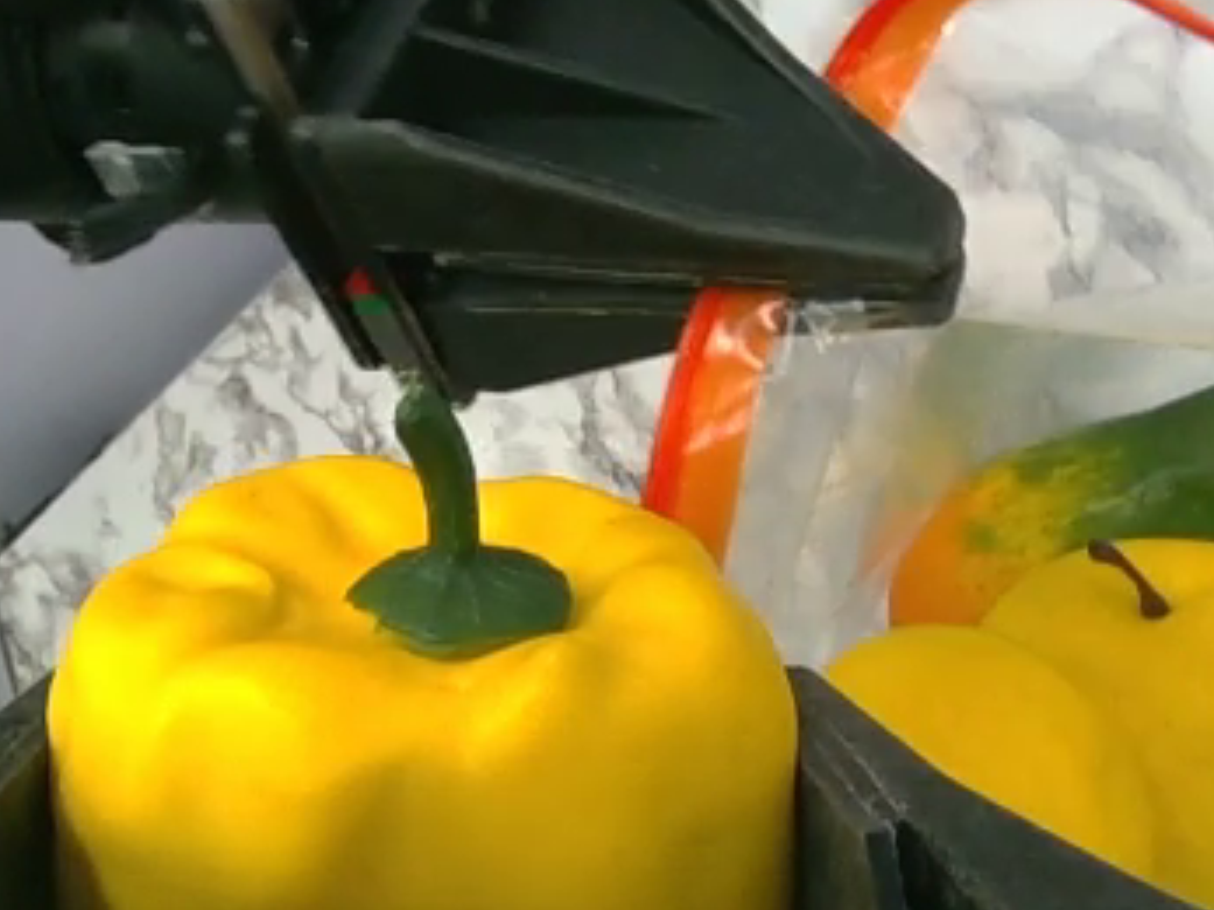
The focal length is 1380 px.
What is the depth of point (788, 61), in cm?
18.9
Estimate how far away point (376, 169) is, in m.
0.189
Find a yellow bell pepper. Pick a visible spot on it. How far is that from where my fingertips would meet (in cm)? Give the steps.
Where the fingertips would meet: pixel (436, 687), depth ≈ 14.9 cm
Yellow bell pepper: pixel (428, 845), depth ≈ 9.9 cm
Forward = object depth - fingertip depth = 9.9 - 14.9 = -5.0 cm
Right of the fingertips ≈ 0.2 cm
Down from the fingertips ≈ 0.5 cm
Distance = √(forward² + right² + down²) = √((-5.0)² + 0.2² + 0.5²) = 5.0 cm
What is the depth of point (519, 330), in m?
0.208
